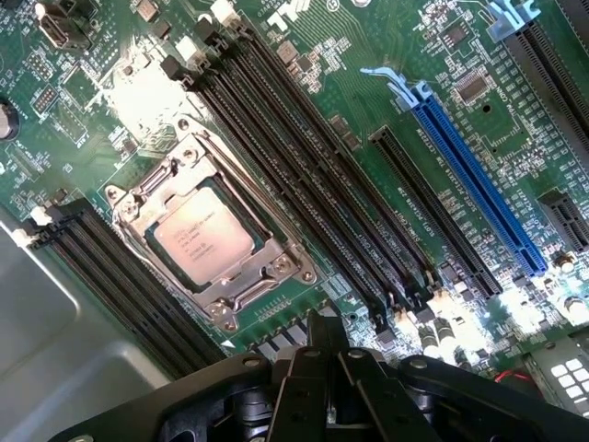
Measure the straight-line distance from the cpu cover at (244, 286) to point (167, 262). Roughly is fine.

43 mm.

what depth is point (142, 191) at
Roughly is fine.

178 mm.

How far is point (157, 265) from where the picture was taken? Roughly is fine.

194 mm.

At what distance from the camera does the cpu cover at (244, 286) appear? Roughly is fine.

185 mm.

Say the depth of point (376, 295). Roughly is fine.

176 mm.

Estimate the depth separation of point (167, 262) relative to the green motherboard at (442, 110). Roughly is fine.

51 mm.

